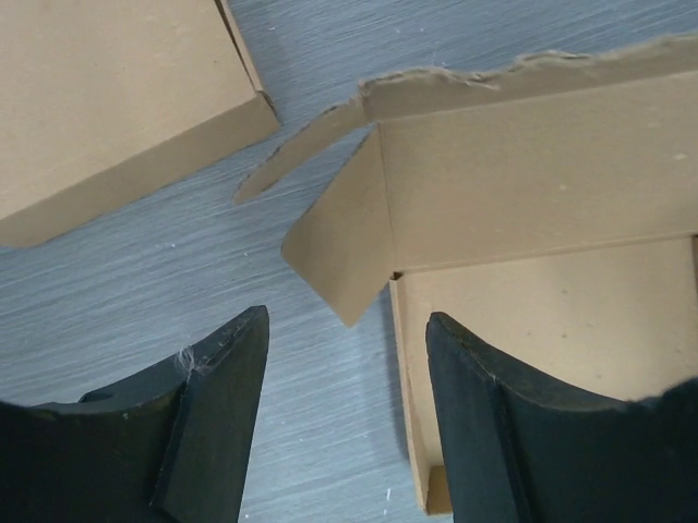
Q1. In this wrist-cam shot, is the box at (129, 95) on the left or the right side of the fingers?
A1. Looks like left.

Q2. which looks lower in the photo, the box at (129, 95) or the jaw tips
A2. The jaw tips are lower in the photo.

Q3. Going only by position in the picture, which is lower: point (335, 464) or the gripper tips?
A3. In the picture, point (335, 464) appears lower than the gripper tips.

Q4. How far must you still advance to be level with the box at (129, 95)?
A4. 21 cm ahead.

